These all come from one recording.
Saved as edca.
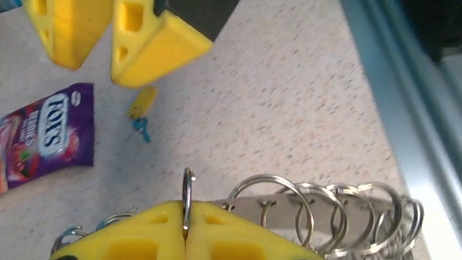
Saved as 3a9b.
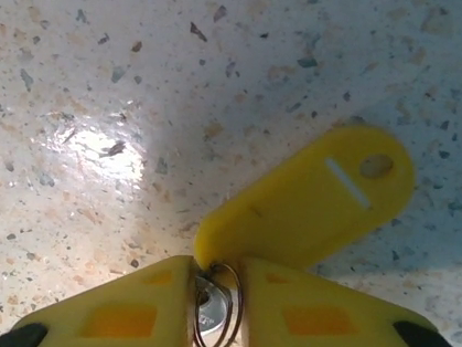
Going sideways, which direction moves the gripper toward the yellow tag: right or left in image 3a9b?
Right.
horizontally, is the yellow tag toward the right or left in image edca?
Left.
